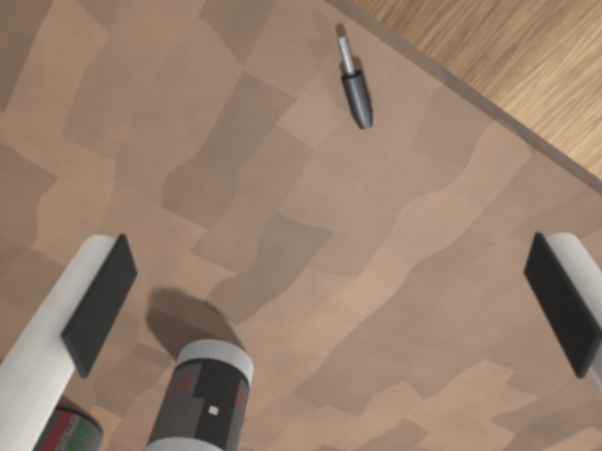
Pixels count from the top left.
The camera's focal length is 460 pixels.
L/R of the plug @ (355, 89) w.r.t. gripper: right
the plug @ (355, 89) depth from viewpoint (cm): 21
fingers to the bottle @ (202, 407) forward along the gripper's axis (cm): 8
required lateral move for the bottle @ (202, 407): left
